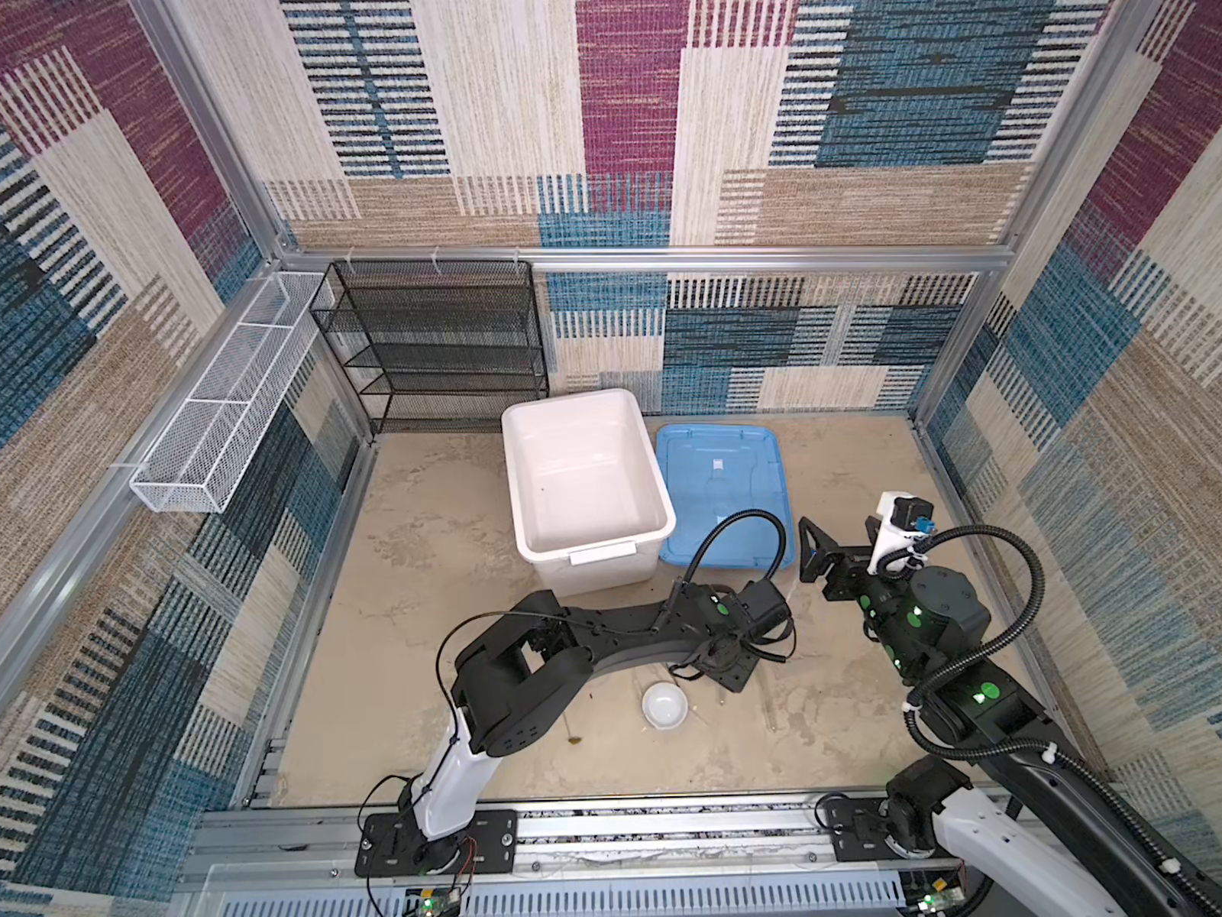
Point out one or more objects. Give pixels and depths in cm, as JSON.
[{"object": "black wire mesh shelf", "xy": [424, 346], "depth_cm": 112.3}, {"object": "white wire mesh basket", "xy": [269, 331], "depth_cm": 89.7}, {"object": "aluminium mounting rail", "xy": [781, 834], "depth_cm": 76.1}, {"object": "white ceramic crucible", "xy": [664, 704], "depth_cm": 84.4}, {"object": "white plastic bin", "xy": [592, 512], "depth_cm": 107.0}, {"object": "blue plastic lid", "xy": [705, 474], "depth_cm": 113.9}]
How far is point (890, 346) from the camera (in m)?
1.165
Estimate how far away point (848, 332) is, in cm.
113.8
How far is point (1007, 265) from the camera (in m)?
0.978
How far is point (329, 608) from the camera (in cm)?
96.9
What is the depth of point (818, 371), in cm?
121.1
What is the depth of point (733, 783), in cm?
79.0
